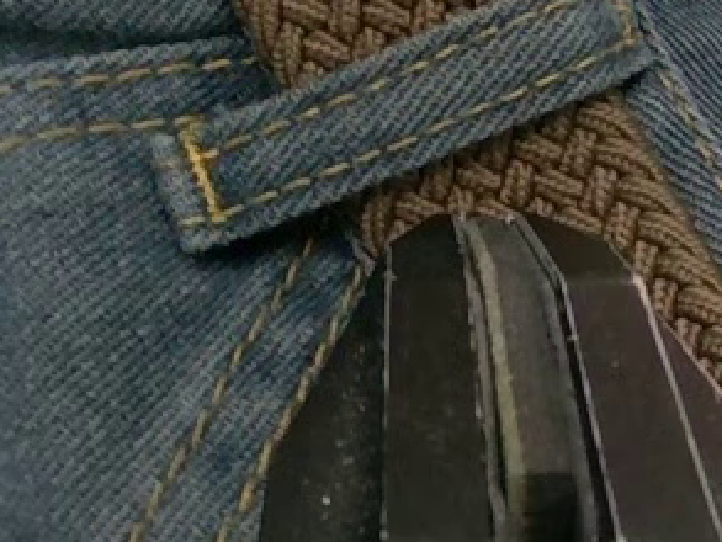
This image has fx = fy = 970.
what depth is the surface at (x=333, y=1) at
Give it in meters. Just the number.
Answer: 0.092
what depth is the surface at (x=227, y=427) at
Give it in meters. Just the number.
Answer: 0.087
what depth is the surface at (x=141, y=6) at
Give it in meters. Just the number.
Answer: 0.097
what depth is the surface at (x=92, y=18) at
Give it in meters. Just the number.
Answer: 0.096
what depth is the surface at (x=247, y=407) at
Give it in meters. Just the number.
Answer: 0.088
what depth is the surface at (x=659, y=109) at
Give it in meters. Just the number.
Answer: 0.100
